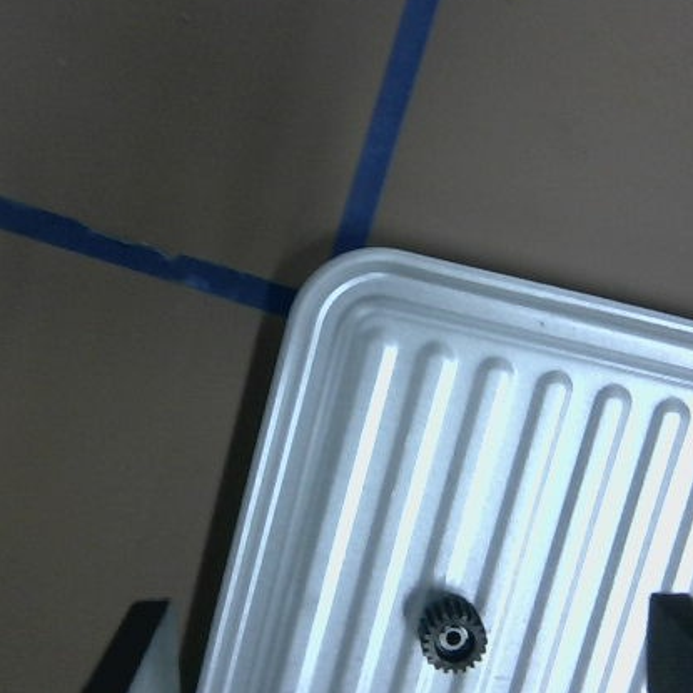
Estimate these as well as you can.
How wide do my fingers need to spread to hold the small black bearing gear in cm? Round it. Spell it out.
two centimetres
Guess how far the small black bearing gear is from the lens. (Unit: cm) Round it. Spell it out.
twenty-four centimetres
